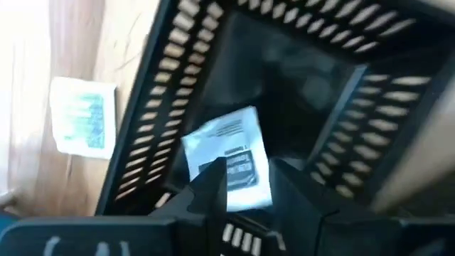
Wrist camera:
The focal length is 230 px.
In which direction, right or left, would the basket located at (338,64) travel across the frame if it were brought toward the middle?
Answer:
left
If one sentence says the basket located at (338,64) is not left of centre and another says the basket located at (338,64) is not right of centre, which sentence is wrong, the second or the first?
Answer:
the second
